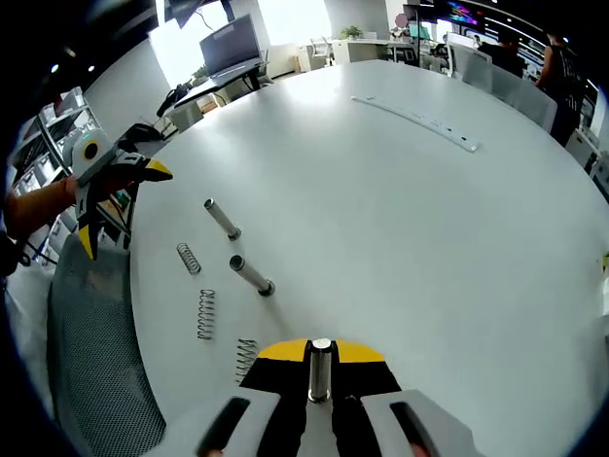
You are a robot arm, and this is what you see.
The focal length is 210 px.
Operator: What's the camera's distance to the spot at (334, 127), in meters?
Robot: Close to 0.336 m.
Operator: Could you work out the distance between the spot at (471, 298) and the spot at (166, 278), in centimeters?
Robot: It comes to 35.0 cm.
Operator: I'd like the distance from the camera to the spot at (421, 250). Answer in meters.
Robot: Around 0.175 m.
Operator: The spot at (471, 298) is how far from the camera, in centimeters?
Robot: I'd estimate 13.4 cm.
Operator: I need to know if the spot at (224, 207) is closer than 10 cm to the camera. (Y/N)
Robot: N
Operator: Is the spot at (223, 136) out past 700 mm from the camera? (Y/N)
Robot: N
